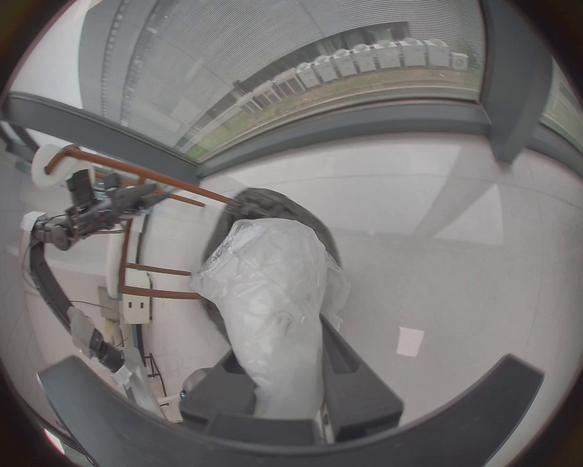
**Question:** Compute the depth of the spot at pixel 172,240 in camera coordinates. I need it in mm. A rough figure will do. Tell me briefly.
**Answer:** Maybe 1139mm.

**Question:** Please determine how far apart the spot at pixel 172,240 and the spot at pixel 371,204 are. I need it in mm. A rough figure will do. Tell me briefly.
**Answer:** Just about 1435mm.

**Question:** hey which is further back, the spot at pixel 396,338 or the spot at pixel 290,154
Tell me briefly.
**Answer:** The farther one is the spot at pixel 290,154.

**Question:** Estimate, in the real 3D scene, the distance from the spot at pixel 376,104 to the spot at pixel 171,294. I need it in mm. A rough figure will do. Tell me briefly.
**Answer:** Around 933mm.

